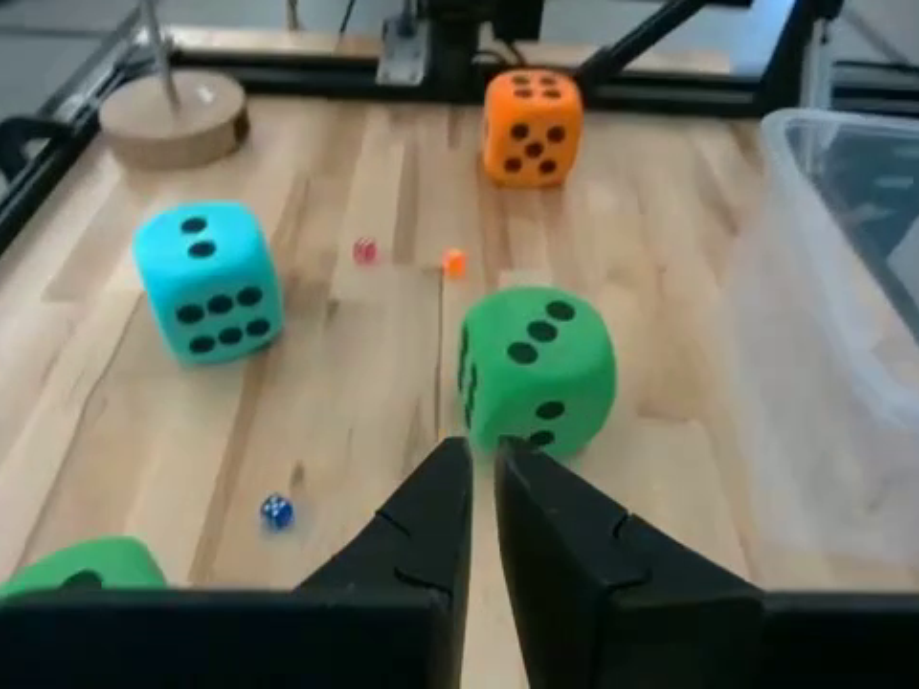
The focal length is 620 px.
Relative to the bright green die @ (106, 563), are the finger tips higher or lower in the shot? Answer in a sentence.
In the shot, the finger tips appear higher than the bright green die @ (106, 563).

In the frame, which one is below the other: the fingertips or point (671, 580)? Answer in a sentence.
Point (671, 580) appears below the fingertips in the frame.

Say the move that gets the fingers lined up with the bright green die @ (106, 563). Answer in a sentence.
The horizontal and vertical correction to target the bright green die @ (106, 563) is 14.2 cm to the left and 11.3 cm down.

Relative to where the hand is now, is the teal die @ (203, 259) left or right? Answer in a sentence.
To reach the teal die @ (203, 259), the hand has to go left.

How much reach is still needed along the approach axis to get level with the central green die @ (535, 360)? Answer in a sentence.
Ignoring sideways offset, the central green die @ (535, 360) is ahead of the fingertips along the tool axis by 21.7 cm.

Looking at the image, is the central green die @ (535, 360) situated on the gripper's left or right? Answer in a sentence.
The central green die @ (535, 360) is positioned to the gripper's right.

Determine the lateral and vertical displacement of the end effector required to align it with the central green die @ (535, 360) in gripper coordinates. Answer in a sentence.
To center the central green die @ (535, 360) on the tool axis, the gripper moves 4.6 cm to the right and 6.5 cm down.

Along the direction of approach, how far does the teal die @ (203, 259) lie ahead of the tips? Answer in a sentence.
The approach depth from the fingertips to the teal die @ (203, 259) is about 28.2 cm.

